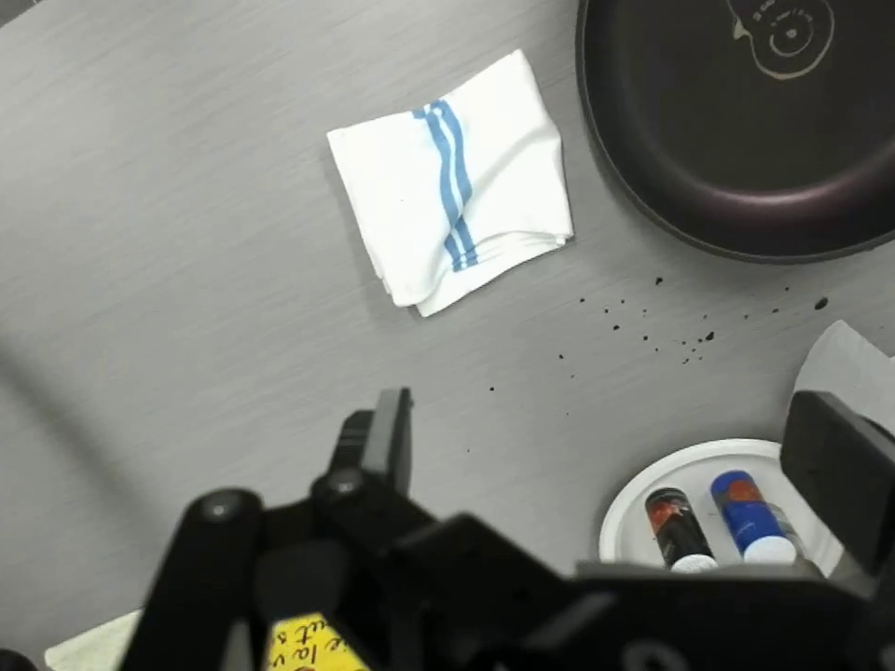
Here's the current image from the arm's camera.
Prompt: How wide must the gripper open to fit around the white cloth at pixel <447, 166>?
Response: Approximately 168 mm.

